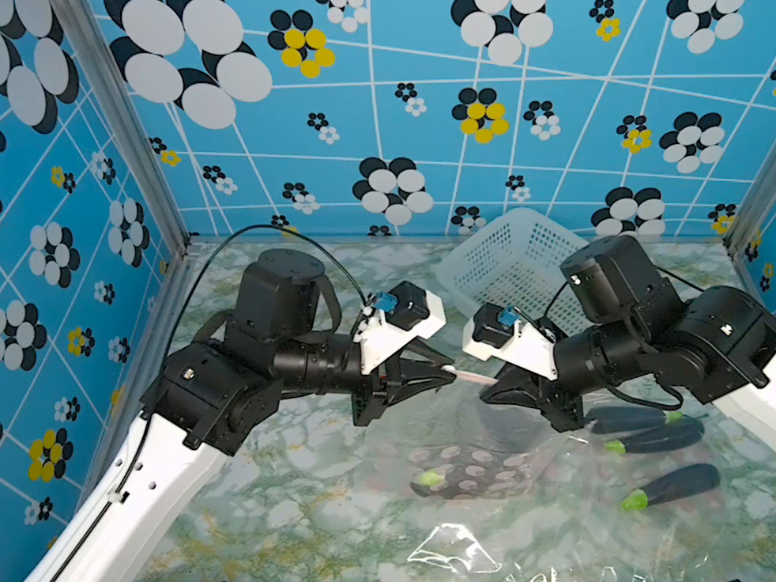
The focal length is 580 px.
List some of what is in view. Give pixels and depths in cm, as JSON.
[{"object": "dark purple eggplant", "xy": [670, 439], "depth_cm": 91.4}, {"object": "clear pink-dotted zip bag", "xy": [692, 524], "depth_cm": 86.1}, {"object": "eggplant with green stem", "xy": [695, 478], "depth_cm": 88.9}]
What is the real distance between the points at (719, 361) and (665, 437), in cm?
54.5
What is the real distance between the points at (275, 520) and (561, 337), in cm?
53.9
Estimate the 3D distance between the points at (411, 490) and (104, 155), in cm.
75.9
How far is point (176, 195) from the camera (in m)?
1.181
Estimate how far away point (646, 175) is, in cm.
113.3
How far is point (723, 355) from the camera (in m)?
0.425
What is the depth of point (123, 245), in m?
1.066
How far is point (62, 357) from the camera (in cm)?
88.6
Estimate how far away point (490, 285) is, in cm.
114.5
